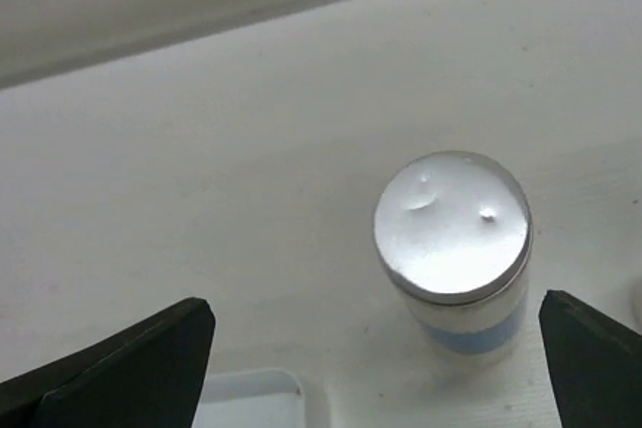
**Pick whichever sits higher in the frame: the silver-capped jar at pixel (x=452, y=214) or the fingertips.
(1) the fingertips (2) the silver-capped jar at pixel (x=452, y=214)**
2

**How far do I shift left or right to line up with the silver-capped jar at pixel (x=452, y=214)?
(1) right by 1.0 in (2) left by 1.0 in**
1

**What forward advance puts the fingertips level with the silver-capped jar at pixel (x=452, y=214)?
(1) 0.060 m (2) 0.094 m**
1

